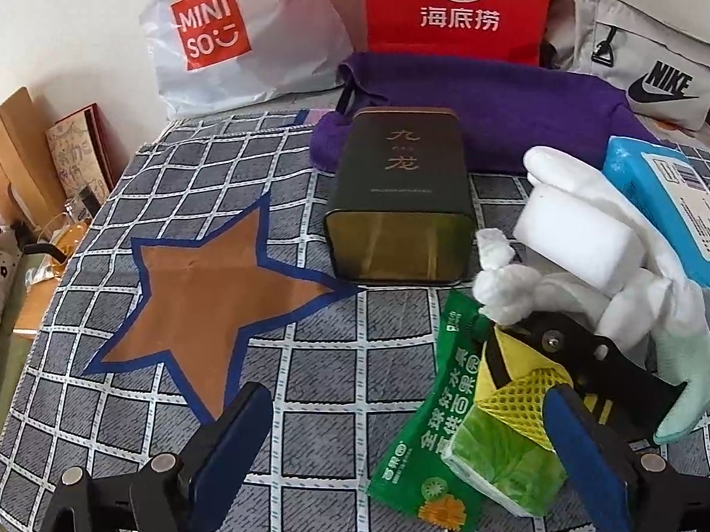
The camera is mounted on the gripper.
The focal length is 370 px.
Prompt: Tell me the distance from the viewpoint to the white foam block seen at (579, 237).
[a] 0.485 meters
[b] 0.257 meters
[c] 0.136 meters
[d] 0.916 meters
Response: c

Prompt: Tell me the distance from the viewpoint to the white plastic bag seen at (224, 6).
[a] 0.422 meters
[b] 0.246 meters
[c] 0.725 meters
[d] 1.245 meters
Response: b

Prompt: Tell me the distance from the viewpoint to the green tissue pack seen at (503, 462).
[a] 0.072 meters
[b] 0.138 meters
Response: b

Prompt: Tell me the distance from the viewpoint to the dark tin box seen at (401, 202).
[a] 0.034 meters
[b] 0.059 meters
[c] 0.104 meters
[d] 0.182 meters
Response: d

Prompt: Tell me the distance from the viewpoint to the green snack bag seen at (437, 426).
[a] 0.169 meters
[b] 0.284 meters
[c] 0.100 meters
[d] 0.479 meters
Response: a

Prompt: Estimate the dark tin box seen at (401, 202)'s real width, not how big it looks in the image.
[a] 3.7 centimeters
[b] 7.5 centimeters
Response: b

